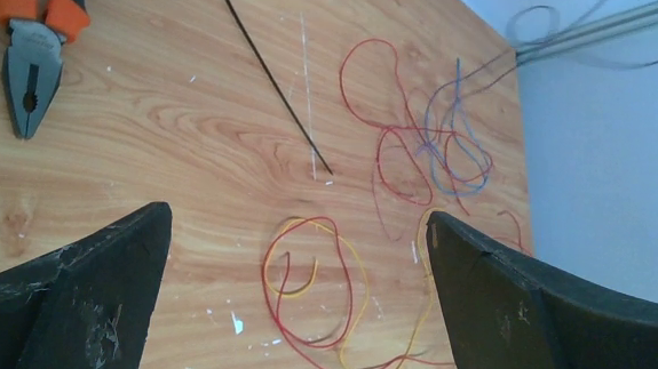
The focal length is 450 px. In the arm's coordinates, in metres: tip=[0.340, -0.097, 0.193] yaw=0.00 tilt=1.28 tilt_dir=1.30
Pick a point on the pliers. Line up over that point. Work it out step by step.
Pliers: at (31, 64)
Where the gripper would land: (106, 249)
Offset right in the image: about -0.065 m
Offset up in the image: about 0.097 m
Image right, in the arm's axes = (cos(yaw), sin(yaw)) = (cos(0.00), sin(0.00)) = (1.000, 0.000)
Image up, in the arm's axes = (-sin(yaw), cos(yaw)) = (0.000, 1.000)
Move = offset right * image right + offset up * image up = -0.065 * (1.000, 0.000) + 0.097 * (0.000, 1.000) = (-0.065, 0.097) m
Target = tip + move = (0.340, -0.097) + (-0.065, 0.097) = (0.275, 0.000) m
Length of the move = sqrt((-0.065)^2 + 0.097^2) = 0.117 m
Lined up before moving (within 0.02 m)? 0.117 >= 0.02, so no
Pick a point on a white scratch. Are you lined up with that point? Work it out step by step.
White scratch: at (300, 13)
Where the gripper would land: (106, 249)
Offset right in the image: about 0.152 m
Offset up in the image: about 0.246 m
Image right, in the arm's axes = (cos(yaw), sin(yaw)) = (cos(0.00), sin(0.00)) = (1.000, 0.000)
Image up, in the arm's axes = (-sin(yaw), cos(yaw)) = (0.000, 1.000)
Move = offset right * image right + offset up * image up = 0.152 * (1.000, 0.000) + 0.246 * (0.000, 1.000) = (0.152, 0.246) m
Target = tip + move = (0.340, -0.097) + (0.152, 0.246) = (0.492, 0.149) m
Length of the move = sqrt(0.152^2 + 0.246^2) = 0.289 m
Lined up (within 0.02 m)? 0.289 >= 0.02, so no
